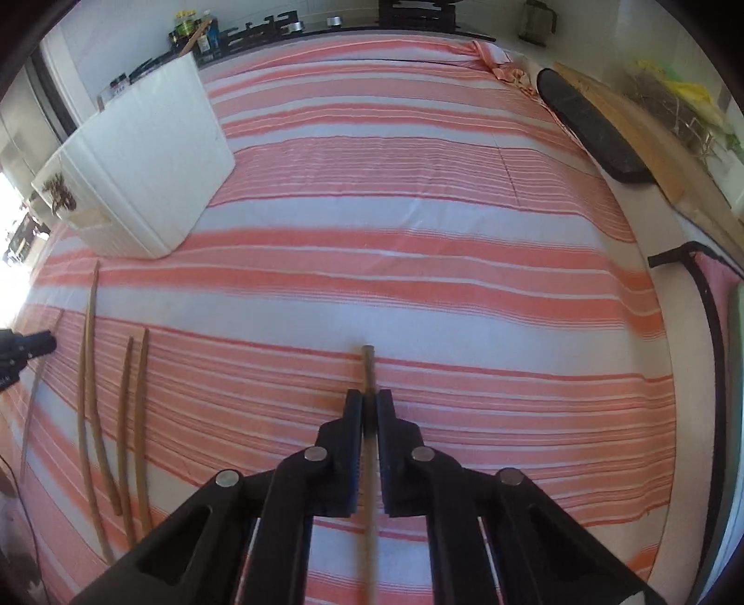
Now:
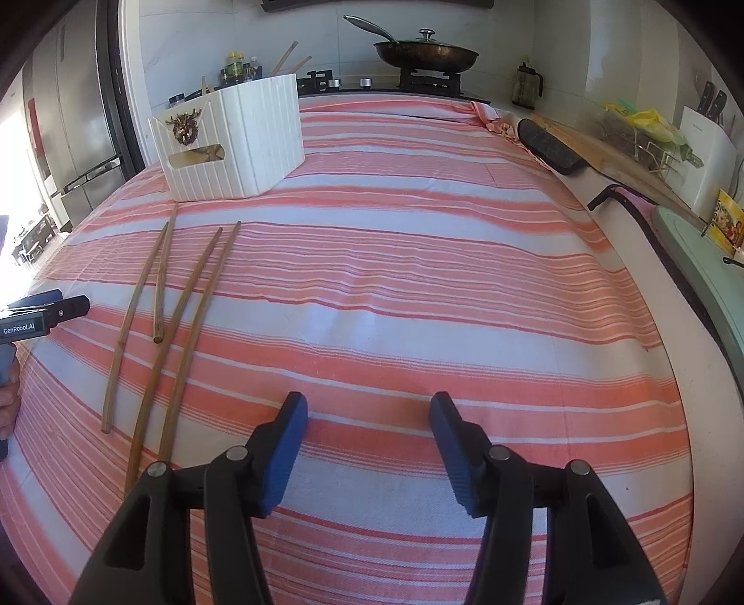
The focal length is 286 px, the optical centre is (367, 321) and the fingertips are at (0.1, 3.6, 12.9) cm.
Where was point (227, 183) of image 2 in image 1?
[129, 245]
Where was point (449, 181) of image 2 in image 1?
[444, 203]
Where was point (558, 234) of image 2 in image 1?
[600, 329]
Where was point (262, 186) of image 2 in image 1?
[171, 241]
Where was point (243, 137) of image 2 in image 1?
[120, 197]
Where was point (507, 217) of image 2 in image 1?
[530, 288]
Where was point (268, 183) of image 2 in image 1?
[178, 231]
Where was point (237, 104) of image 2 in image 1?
[92, 158]
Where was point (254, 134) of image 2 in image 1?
[134, 185]
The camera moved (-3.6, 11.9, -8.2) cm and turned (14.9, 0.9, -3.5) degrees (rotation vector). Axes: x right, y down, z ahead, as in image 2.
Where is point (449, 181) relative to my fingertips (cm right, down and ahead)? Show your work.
Match in image 1: (444, 203)
Lens distortion: too large to triangulate
Estimated depth ≈ 26.6 cm
Right of the camera ≈ 8.7 cm
Down from the camera ≈ -14.7 cm
Offset = (right, down, depth) − fingertips = (8.7, -14.7, 26.6) − (0.1, 3.6, 12.9) = (8.6, -18.3, 13.7) cm
Would the fingertips close on that exact spot? no
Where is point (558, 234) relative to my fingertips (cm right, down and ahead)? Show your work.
Match in image 1: (600, 329)
Lens distortion: too large to triangulate
Estimated depth ≈ 20.0 cm
Right of the camera ≈ 16.7 cm
Down from the camera ≈ -7.6 cm
Offset = (right, down, depth) − fingertips = (16.7, -7.6, 20.0) − (0.1, 3.6, 12.9) = (16.6, -11.2, 7.1) cm
Would the fingertips close on that exact spot? no
